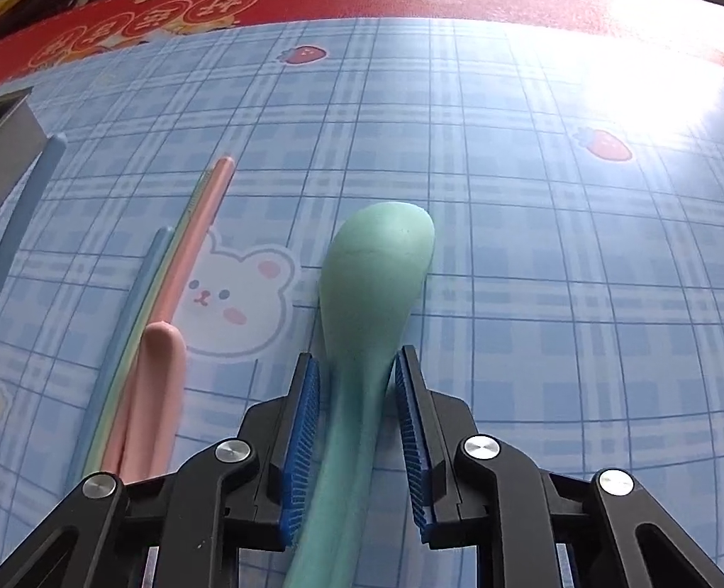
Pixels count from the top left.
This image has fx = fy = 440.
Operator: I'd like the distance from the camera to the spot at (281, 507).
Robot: Roughly 70 mm
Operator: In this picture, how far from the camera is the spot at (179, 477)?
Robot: Roughly 69 mm
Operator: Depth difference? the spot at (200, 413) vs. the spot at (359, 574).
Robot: Roughly 27 mm
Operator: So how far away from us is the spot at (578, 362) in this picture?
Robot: Roughly 126 mm
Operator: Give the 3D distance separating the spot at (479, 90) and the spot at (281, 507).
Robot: Roughly 210 mm
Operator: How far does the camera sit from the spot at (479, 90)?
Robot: Roughly 204 mm
